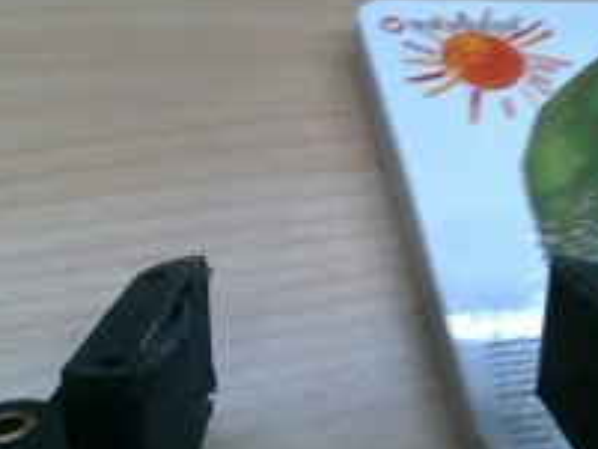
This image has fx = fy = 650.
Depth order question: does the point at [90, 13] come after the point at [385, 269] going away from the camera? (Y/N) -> Y.
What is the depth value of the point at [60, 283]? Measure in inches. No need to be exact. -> 5
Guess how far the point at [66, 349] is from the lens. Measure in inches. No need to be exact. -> 5
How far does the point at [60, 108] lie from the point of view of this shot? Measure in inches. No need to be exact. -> 6
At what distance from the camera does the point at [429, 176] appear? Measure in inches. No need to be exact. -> 6
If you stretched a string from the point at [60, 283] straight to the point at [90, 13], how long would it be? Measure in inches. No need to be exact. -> 3
